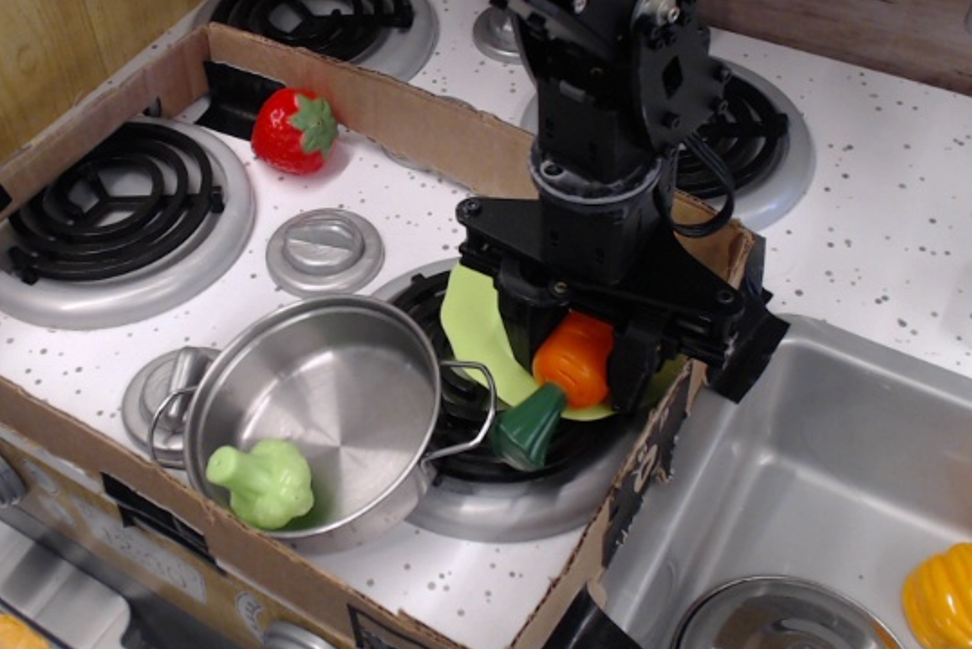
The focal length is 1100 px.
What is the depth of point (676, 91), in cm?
29.9
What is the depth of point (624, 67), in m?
0.306
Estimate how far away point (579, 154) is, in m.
0.319
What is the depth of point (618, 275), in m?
0.350
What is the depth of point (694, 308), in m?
0.346
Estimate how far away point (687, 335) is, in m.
0.361
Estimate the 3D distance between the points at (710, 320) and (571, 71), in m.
0.108
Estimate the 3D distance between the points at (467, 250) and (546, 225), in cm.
5.3
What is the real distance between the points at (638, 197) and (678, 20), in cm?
6.0
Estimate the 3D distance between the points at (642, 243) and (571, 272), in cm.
2.5
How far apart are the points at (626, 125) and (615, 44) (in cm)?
3.8
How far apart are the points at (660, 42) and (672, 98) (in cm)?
2.6
